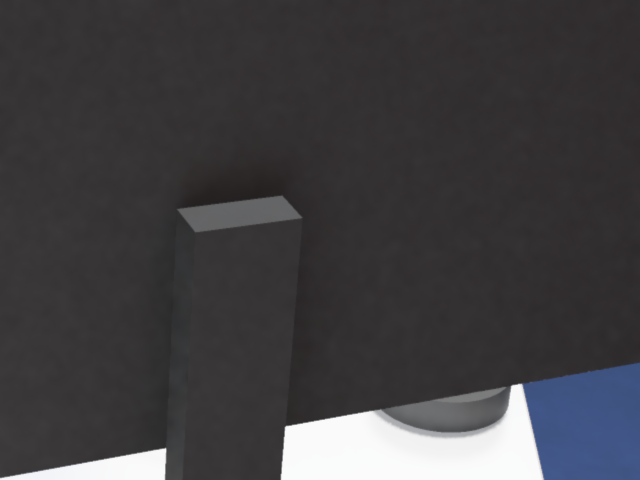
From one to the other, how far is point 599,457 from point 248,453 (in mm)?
1522

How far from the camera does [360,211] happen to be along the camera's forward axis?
943 mm

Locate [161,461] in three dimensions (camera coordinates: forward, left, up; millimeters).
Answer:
(1197, 102, -142)

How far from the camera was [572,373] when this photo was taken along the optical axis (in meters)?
1.057

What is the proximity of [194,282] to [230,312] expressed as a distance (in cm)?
2.8

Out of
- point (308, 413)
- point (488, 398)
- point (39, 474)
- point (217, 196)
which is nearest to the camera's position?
point (217, 196)

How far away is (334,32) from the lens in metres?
0.889

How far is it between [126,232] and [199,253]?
0.038m

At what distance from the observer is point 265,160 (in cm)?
90.6

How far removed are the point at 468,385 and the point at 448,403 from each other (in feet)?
0.706

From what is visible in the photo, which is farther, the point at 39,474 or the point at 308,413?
the point at 39,474

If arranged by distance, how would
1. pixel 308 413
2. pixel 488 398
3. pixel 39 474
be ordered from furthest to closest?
pixel 488 398, pixel 39 474, pixel 308 413

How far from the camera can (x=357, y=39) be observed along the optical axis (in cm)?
89.6

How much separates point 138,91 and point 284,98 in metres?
0.075

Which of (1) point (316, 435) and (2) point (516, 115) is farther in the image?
(1) point (316, 435)

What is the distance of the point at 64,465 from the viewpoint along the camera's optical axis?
0.939m

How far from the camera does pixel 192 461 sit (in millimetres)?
938

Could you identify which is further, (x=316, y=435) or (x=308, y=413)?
(x=316, y=435)

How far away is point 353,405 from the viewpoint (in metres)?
1.000

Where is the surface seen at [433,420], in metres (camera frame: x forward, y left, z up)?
(1.249, -0.076, -0.121)

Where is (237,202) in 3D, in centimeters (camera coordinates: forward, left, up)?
(90.7, 4.0, 1.8)

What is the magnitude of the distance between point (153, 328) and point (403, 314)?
141 mm

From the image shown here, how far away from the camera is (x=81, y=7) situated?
828 millimetres
